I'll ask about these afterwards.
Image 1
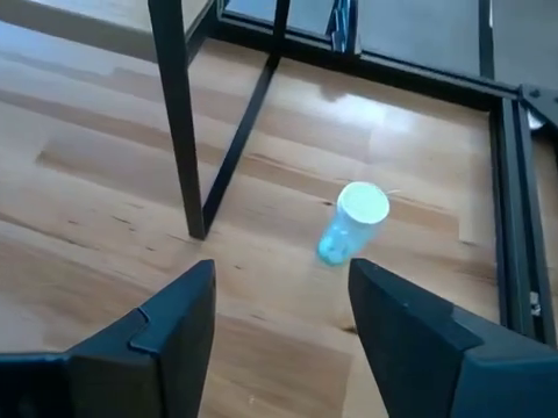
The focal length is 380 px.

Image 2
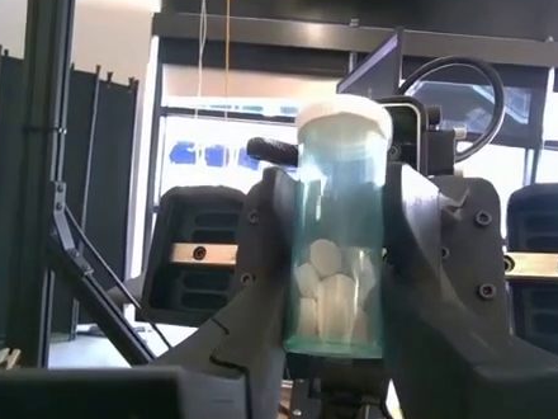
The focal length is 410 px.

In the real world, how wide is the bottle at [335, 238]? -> 2.1 centimetres
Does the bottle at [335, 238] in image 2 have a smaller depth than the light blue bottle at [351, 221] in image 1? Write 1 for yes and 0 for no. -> 1
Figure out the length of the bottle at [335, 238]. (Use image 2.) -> 6.1 centimetres
